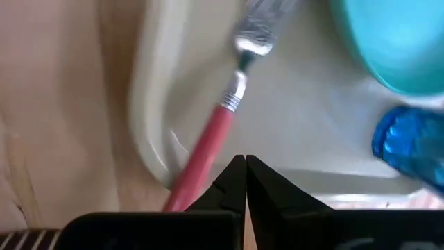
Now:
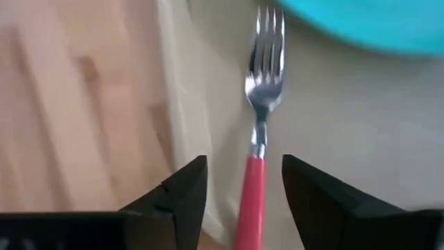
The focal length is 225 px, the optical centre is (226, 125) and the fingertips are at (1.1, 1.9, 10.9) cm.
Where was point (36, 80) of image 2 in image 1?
out of view
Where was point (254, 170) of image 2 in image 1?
[219, 119]
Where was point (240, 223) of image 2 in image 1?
[188, 166]
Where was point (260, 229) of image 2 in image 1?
[206, 172]
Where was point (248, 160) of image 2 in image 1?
[215, 109]
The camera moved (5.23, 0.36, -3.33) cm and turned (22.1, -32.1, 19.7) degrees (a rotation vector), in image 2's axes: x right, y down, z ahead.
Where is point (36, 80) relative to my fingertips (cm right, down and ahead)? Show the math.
Same point in image 1: out of view, so can't triangulate
Estimated depth ≈ 19.5 cm
Right of the camera ≈ -16.7 cm
Down from the camera ≈ -4.0 cm
Offset = (right, down, depth) - fingertips = (-16.7, -4.0, 19.5) - (1.1, 1.9, 10.9) = (-17.8, -5.9, 8.6) cm
Between the fingers? no
